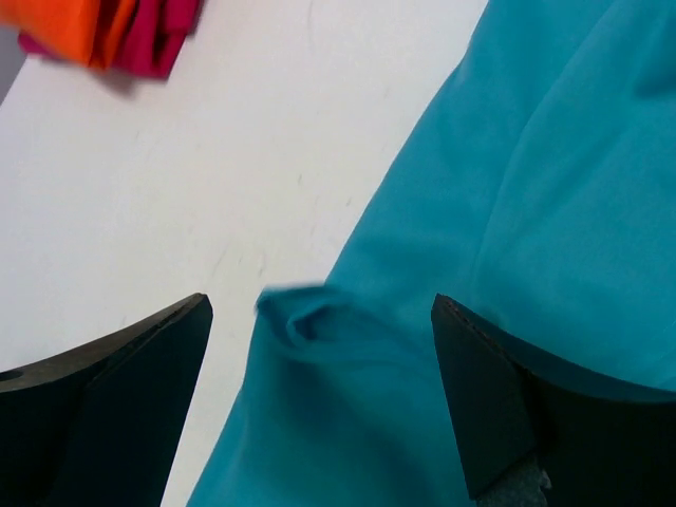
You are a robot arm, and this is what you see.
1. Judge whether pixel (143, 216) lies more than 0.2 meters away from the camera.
yes
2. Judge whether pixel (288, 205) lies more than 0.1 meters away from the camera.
yes
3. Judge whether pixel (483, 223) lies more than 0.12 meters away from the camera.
yes
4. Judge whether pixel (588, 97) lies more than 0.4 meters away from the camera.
no
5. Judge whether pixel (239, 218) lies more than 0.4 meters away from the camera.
no
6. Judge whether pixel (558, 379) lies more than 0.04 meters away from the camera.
yes
